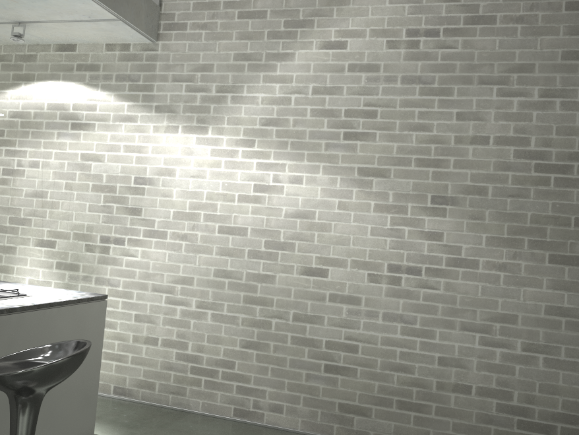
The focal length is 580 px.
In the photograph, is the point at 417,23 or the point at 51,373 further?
the point at 417,23

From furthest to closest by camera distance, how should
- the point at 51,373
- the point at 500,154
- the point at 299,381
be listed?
the point at 299,381, the point at 500,154, the point at 51,373

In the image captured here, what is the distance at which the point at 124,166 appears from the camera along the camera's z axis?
4.93 m

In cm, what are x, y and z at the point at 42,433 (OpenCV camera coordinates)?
(-138, 121, 326)

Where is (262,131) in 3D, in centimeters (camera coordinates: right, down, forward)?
(-22, -69, 462)

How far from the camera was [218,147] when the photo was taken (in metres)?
4.71

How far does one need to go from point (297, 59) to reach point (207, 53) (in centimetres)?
78

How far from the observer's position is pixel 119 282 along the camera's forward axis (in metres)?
4.89

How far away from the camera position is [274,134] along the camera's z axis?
4.59 metres

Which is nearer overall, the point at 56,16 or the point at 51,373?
the point at 51,373

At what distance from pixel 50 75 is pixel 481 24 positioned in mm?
3662

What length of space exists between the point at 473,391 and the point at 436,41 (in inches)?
98.9

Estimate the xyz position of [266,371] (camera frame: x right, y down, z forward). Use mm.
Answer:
(-176, 1185, 4512)

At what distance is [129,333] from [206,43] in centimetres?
248

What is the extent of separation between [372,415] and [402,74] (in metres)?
2.51

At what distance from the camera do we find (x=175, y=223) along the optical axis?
4.78 metres

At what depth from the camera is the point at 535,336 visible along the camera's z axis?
403 centimetres

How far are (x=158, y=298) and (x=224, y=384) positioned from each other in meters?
0.88

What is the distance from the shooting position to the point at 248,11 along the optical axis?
4.71 m

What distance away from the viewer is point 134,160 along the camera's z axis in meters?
4.91

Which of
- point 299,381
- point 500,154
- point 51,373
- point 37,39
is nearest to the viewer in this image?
point 51,373

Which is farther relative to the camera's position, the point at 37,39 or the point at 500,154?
the point at 37,39

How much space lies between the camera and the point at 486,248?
4.13 metres
